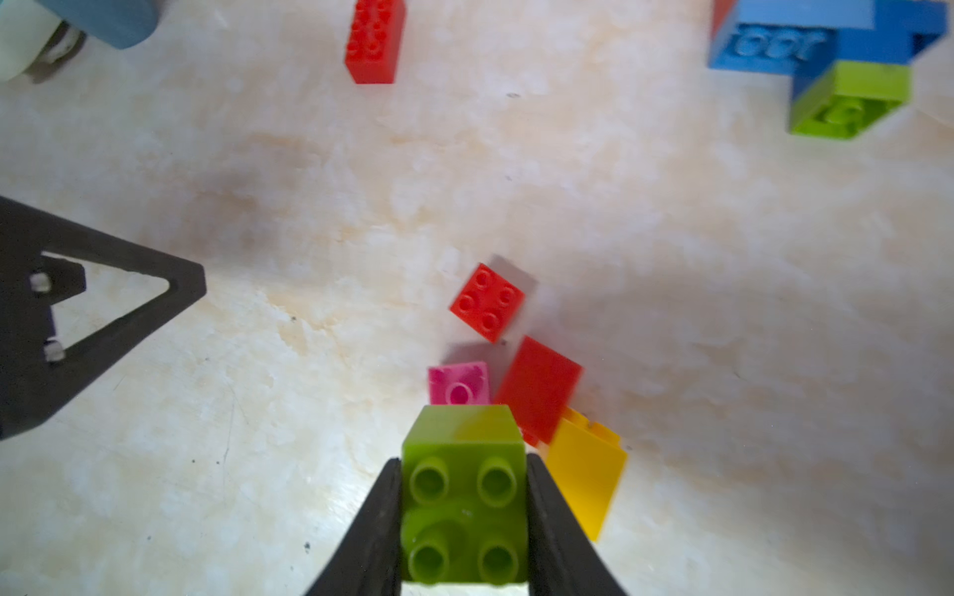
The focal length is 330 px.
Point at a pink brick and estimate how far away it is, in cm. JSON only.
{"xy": [458, 383], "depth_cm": 17.7}
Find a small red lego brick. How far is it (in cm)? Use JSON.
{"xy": [488, 301], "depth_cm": 18.8}
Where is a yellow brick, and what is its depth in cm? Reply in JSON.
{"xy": [584, 458], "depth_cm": 15.4}
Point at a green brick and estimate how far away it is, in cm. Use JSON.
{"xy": [859, 92], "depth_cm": 17.0}
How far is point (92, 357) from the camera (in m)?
0.120
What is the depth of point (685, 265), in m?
0.195
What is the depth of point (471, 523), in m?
0.082
